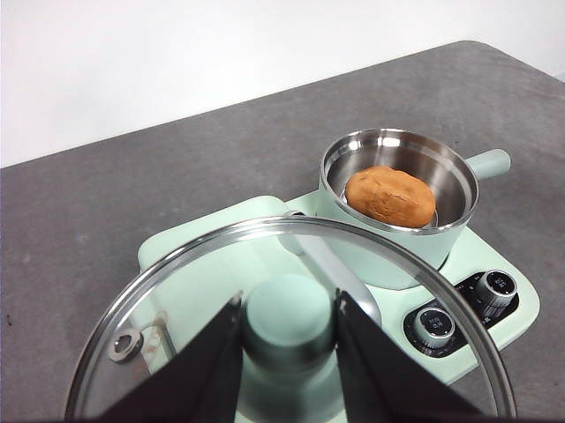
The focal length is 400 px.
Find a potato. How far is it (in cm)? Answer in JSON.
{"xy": [393, 197], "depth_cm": 39.2}
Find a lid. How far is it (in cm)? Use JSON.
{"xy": [283, 264], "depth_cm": 38.8}
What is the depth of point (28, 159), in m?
0.614
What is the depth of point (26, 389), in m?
0.381
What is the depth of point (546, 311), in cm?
46.6
